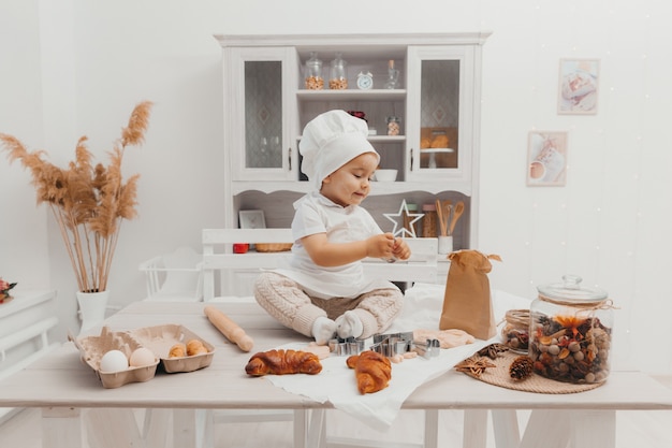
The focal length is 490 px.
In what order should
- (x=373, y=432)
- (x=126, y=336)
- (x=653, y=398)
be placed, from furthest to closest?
(x=373, y=432) > (x=126, y=336) > (x=653, y=398)

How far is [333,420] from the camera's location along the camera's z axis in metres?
2.25

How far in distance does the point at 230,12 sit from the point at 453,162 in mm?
1561

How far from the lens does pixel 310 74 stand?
2.61 metres

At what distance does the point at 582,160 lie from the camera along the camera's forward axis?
288 cm

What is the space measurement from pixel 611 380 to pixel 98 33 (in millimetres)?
3093

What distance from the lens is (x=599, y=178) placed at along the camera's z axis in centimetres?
288

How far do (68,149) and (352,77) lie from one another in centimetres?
170

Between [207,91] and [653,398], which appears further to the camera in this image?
[207,91]

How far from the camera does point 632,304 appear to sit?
2920 mm

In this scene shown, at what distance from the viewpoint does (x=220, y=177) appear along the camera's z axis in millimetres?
2939

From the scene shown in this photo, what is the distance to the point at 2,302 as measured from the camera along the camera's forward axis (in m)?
2.34

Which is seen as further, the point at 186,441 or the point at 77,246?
the point at 77,246

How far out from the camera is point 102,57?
9.50 feet

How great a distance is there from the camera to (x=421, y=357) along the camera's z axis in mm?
942

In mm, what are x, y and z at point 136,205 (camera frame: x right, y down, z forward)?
(-1201, -110, 2961)

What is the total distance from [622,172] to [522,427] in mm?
1626

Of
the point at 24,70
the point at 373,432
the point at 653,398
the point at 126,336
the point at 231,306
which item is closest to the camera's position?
the point at 653,398

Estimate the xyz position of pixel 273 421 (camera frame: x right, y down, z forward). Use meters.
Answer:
(-0.26, 0.83, 2.06)

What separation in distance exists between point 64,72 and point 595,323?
300 centimetres

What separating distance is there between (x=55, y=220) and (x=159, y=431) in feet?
6.62

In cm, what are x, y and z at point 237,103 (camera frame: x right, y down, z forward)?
(-51, -62, 255)
